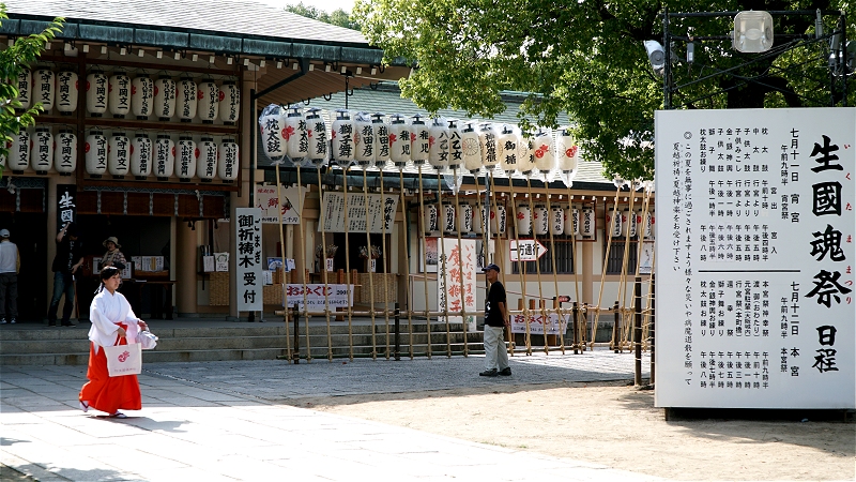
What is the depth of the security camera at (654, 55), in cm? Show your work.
Edge pixels: (650, 40), (661, 75)
Physical size ≈ 40.4 cm
Size in the image = sqrt((661 - 650)^2 + (75 - 40)^2) = 37 px
Focal length ≈ 990 px
Distance = focal length * physical size / size in the image = 990 * 40.4 / 37 = 1081.0 cm
